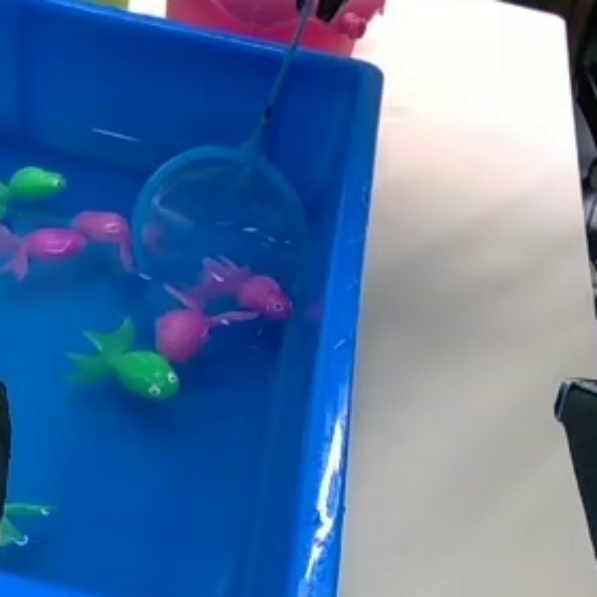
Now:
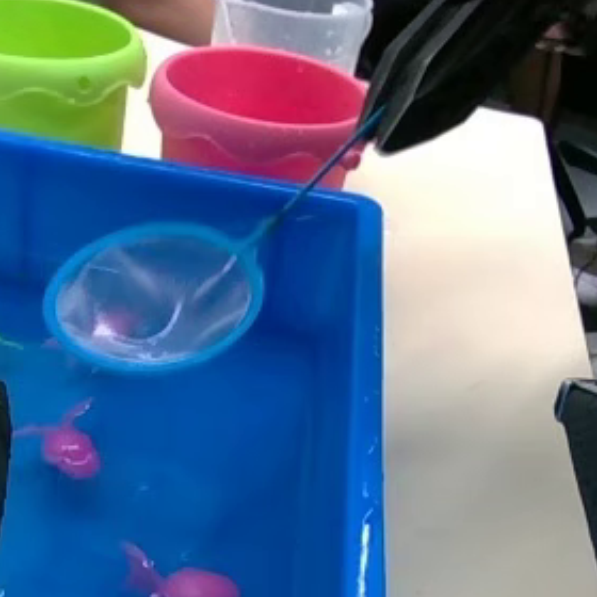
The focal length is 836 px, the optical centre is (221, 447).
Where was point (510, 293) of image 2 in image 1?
[516, 186]
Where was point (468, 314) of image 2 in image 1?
[470, 203]
